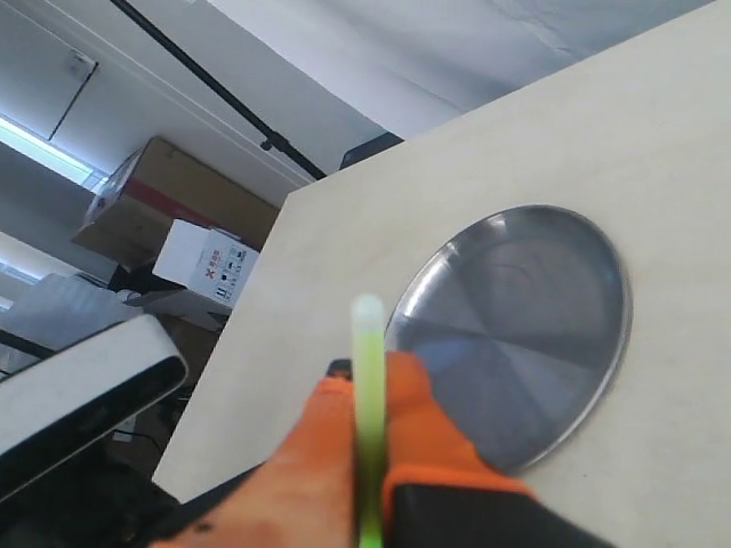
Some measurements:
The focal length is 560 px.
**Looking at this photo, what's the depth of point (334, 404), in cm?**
The camera is separated from point (334, 404) by 9.3cm.

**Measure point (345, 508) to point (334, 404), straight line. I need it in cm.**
Between point (345, 508) and point (334, 404), the distance is 2.8cm.

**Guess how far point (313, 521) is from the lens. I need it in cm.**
The distance between the lens and point (313, 521) is 6.3cm.

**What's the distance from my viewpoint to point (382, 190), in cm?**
Point (382, 190) lies at roughly 75.3cm from the camera.

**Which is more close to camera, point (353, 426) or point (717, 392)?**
Between point (717, 392) and point (353, 426), the nearer to the camera turns out to be point (353, 426).

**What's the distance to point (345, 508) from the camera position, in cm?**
In this image, the depth of point (345, 508) is roughly 6.6cm.

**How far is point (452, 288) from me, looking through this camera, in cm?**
Point (452, 288) is at a depth of 53.1cm.

